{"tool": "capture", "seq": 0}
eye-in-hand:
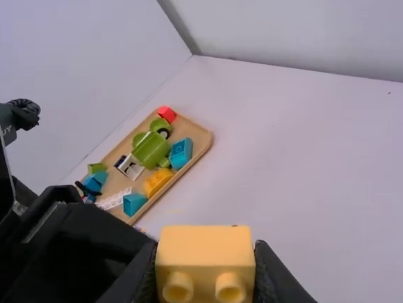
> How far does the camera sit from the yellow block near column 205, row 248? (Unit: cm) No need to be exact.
~9cm
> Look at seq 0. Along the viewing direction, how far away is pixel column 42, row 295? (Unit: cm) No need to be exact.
~10cm
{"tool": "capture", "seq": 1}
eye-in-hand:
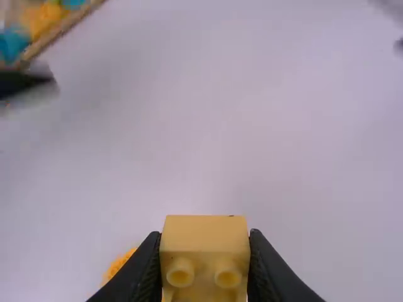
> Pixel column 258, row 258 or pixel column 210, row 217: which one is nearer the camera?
pixel column 258, row 258
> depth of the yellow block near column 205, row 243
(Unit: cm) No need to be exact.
~8cm
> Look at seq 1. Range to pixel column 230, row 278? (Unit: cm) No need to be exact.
~8cm
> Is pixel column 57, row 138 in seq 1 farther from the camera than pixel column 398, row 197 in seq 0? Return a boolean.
true
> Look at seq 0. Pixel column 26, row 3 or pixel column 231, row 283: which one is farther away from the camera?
pixel column 26, row 3
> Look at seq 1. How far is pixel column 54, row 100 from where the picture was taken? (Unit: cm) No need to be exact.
~33cm
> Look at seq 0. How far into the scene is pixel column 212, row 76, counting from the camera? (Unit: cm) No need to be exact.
~67cm
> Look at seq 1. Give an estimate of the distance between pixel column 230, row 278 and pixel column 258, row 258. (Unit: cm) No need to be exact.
~2cm
